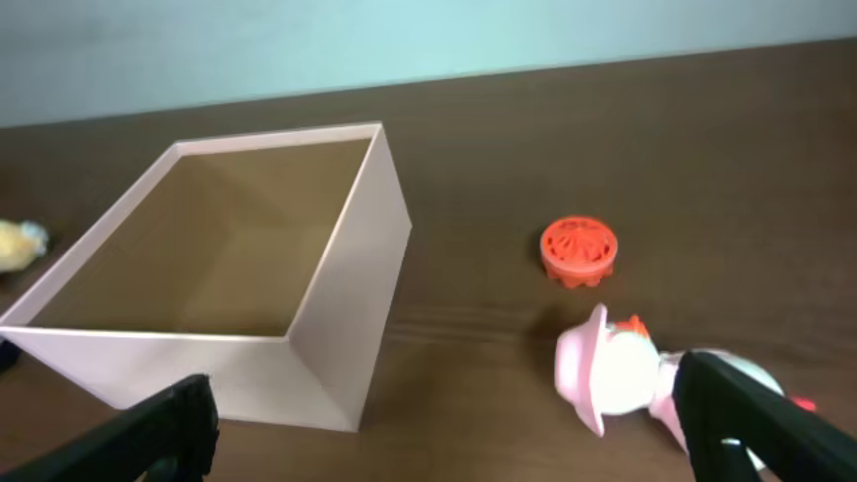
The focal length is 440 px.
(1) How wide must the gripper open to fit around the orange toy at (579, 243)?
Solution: 2.0 inches
